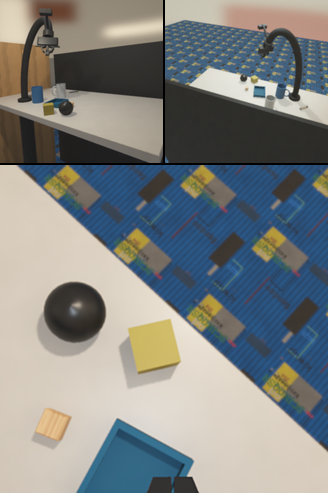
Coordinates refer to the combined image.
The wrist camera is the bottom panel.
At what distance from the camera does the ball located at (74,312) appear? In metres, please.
Somewhere near 0.415 m.
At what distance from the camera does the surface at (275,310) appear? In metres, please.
Somewhere near 1.419 m.
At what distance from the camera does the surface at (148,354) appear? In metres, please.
Somewhere near 0.429 m.
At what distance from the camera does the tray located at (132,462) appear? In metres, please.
Somewhere near 0.452 m.
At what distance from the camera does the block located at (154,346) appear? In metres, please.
Somewhere near 0.431 m.
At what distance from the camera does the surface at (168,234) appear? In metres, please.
Somewhere near 1.450 m.
